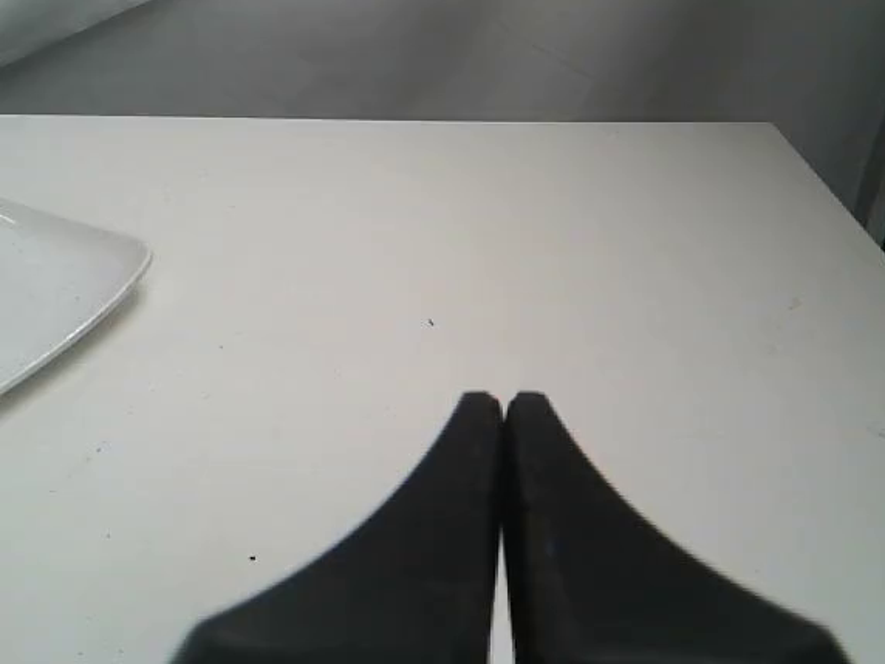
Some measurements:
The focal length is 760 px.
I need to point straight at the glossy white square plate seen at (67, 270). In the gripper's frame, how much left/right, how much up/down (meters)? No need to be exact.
0.24 meters to the left, then 0.08 meters down

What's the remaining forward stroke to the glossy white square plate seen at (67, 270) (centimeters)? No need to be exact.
32 centimeters

